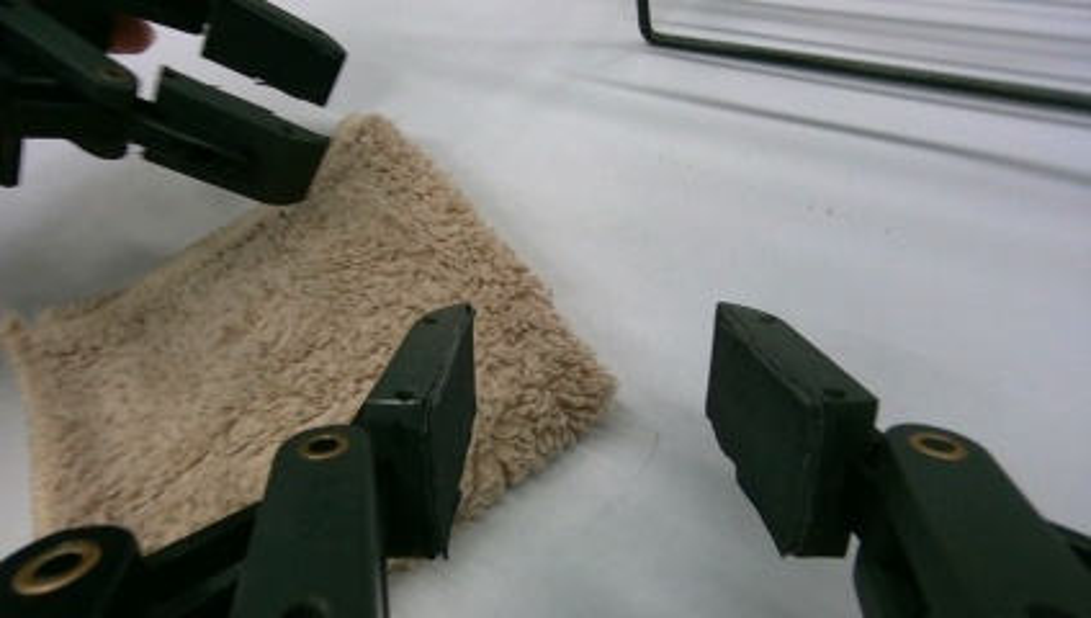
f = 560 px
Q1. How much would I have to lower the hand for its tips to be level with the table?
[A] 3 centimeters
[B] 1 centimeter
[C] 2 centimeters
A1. A

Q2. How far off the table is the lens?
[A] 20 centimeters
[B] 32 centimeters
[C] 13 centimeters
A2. C

